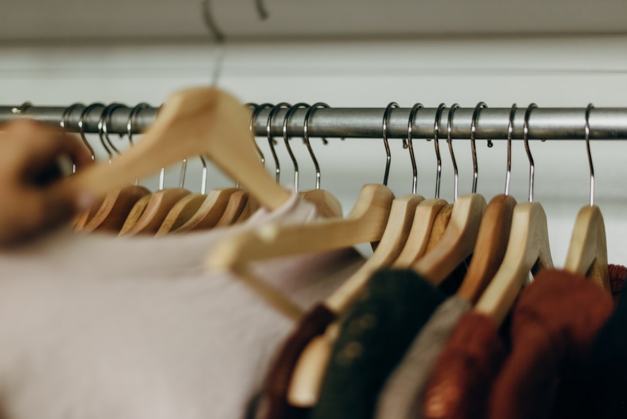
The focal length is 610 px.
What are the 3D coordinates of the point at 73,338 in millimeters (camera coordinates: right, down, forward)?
(-145, 78, 370)

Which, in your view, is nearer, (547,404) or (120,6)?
(547,404)

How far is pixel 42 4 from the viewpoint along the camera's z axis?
0.84 m

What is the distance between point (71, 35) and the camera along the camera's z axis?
104 cm

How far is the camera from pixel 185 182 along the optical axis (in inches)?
40.1

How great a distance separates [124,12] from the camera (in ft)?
2.81

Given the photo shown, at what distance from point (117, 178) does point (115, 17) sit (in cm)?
63

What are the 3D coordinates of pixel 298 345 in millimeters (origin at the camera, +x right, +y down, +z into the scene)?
(-9, 81, 365)

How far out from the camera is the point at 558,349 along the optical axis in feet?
1.21

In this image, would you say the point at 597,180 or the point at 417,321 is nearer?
the point at 417,321

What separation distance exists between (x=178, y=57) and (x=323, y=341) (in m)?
0.78

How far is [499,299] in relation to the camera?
1.39 feet

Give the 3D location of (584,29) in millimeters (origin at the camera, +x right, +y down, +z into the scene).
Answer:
(357, -236, 804)

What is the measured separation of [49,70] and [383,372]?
3.23 feet

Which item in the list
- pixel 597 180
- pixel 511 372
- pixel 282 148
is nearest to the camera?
pixel 511 372

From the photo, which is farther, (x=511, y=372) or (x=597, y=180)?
(x=597, y=180)

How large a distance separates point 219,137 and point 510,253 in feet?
0.80

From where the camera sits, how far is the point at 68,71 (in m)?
1.10

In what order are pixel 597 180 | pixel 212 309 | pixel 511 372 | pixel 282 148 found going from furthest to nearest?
pixel 282 148
pixel 597 180
pixel 212 309
pixel 511 372

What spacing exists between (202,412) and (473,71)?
2.17 ft

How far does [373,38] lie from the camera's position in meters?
0.92

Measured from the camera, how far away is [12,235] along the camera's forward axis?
34cm

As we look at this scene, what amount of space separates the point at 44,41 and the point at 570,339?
102 cm
